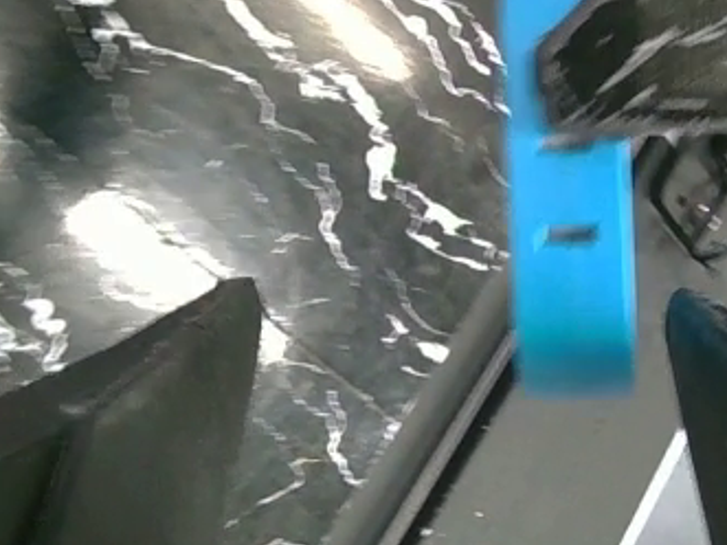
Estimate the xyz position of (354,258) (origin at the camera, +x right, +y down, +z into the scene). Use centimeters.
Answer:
(-0.3, -0.6, 34.1)

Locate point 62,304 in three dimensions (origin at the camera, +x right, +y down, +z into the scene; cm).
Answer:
(-9.5, 0.9, 28.8)

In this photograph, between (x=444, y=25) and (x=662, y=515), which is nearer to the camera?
(x=444, y=25)

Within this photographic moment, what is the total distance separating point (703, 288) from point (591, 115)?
0.384 m

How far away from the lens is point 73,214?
0.285 metres

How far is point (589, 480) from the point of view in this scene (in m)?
0.425

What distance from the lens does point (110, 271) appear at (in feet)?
0.964

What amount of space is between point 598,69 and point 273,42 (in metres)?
0.225

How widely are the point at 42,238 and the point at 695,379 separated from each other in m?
0.216

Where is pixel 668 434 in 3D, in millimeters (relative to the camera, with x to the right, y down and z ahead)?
(164, 87, 453)

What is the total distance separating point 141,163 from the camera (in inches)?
11.53

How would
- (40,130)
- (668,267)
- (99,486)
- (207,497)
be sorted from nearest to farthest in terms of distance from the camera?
(99,486), (207,497), (40,130), (668,267)

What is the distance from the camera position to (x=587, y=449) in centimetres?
42.2

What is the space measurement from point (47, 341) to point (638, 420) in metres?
0.290

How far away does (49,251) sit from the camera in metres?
0.283

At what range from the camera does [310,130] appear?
323 millimetres

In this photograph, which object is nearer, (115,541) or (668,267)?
(115,541)

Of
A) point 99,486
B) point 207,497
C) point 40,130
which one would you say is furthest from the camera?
point 40,130

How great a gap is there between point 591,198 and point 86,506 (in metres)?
0.069

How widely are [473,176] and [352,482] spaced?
0.135m

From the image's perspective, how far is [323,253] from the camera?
13.13 inches

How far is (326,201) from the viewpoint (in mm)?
331

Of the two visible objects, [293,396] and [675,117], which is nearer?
[675,117]
